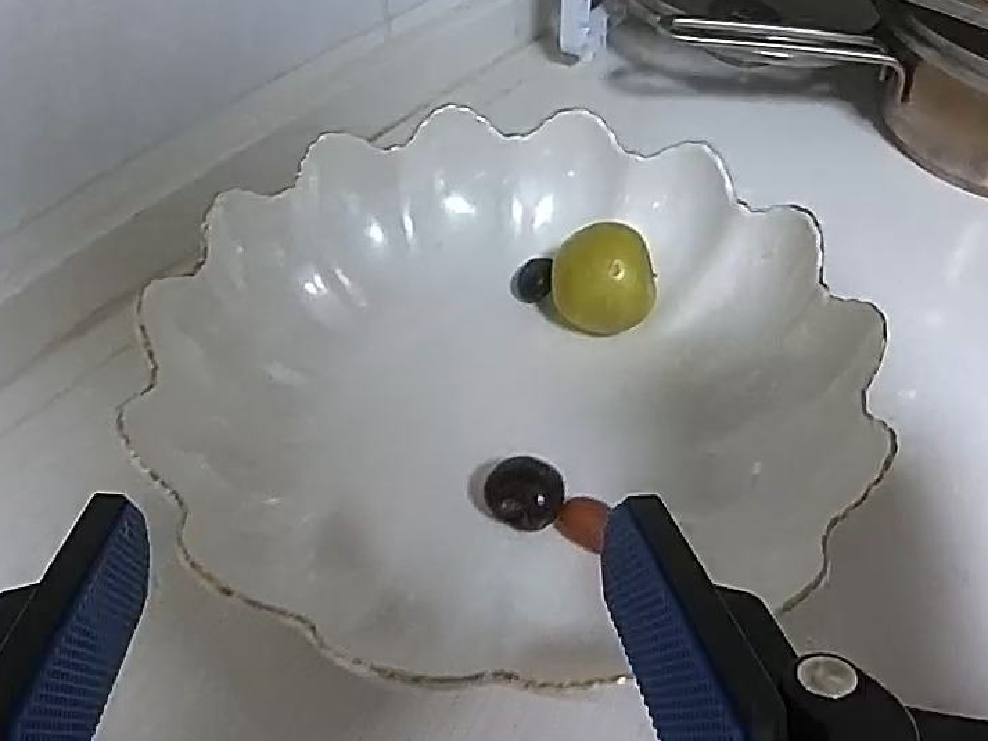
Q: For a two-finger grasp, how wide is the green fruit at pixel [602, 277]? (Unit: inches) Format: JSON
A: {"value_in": 1.8}
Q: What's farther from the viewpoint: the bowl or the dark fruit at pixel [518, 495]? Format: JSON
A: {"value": "bowl"}
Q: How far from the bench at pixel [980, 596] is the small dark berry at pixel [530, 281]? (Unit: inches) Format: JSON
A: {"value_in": 9.7}
